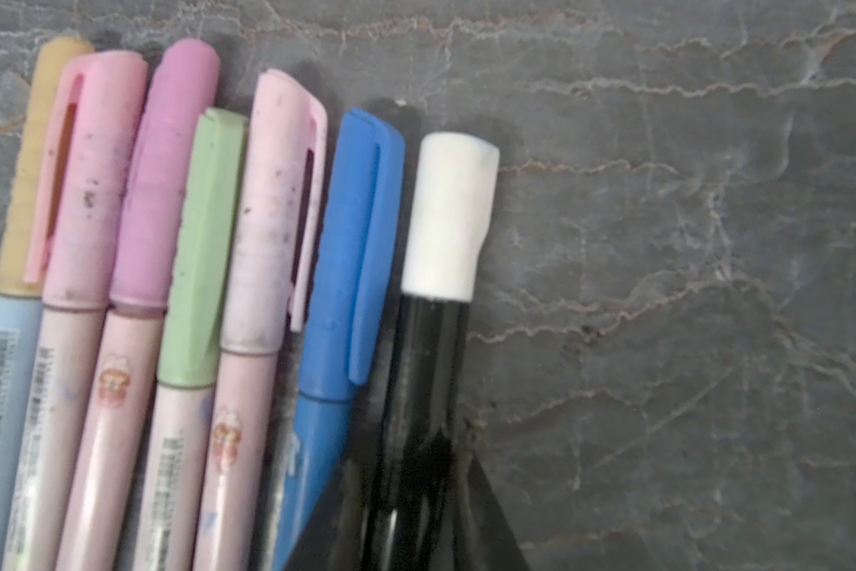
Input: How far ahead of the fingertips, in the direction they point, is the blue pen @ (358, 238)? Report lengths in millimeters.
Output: 19 mm
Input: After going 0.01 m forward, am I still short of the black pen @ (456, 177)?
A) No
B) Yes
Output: B
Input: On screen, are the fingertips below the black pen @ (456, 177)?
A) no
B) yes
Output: B
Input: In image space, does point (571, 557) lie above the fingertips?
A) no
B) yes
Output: A
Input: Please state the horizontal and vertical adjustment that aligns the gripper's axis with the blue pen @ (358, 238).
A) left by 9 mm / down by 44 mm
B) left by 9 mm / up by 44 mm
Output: B
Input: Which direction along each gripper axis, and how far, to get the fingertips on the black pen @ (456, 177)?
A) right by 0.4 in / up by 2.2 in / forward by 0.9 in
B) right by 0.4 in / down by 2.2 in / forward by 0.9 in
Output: A
